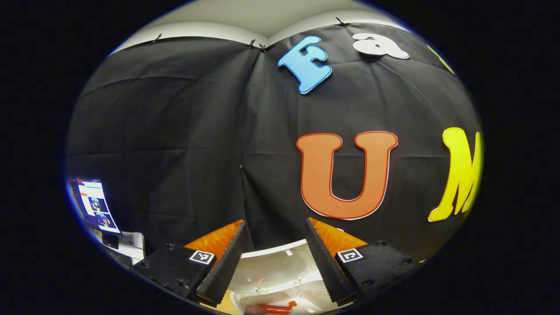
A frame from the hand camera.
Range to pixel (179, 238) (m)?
Somewhere near 0.450 m.
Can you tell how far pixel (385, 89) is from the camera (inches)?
Approximately 11.0 in.
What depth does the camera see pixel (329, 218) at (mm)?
Roughly 398 mm from the viewpoint.
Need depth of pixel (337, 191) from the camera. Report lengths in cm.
Somewhere near 39.0 cm.
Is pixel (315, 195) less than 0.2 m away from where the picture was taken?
Nope
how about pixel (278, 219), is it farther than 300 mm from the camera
Yep
